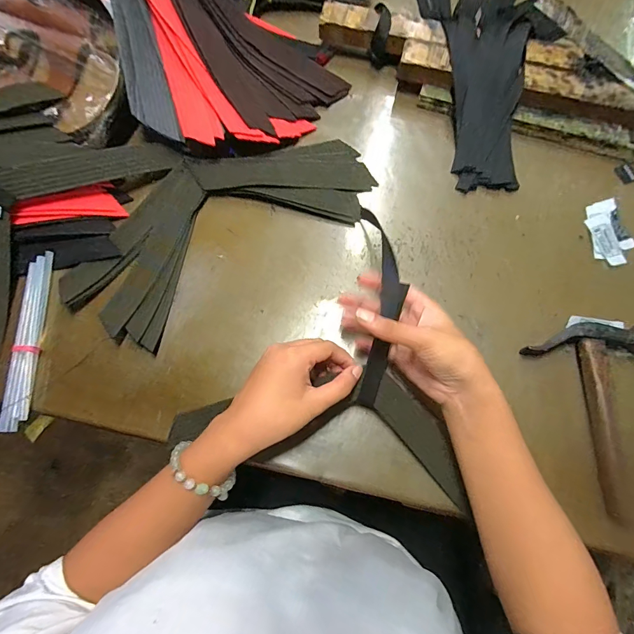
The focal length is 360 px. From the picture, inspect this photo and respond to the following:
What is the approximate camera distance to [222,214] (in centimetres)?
44.3

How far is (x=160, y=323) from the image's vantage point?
401 millimetres

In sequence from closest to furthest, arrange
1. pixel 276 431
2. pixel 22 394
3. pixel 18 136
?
1. pixel 276 431
2. pixel 22 394
3. pixel 18 136

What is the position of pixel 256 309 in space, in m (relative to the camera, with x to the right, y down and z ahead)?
(-0.066, -0.006, 0.404)

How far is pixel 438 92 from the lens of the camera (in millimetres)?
470

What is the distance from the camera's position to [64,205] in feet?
1.423

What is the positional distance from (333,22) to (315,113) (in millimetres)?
111

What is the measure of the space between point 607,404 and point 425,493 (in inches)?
7.89

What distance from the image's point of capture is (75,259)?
0.429m

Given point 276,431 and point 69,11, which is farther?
point 69,11

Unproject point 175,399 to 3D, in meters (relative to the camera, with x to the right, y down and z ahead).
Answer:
(-0.148, 0.088, 0.378)

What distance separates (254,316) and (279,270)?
61 mm

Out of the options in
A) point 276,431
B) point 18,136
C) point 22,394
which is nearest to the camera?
point 276,431

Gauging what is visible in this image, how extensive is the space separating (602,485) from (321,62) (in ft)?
1.959

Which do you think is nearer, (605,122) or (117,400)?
(117,400)

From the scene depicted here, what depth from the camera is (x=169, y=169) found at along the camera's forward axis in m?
0.462

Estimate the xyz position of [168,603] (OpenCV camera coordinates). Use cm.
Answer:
(-8.6, 16.7, 20.0)

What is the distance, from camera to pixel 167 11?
422 millimetres

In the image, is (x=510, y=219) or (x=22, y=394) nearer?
(x=22, y=394)

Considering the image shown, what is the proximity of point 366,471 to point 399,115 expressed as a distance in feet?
1.455

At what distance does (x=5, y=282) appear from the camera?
1.363 feet

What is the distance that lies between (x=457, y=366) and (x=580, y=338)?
180 mm

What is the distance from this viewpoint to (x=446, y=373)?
0.927ft
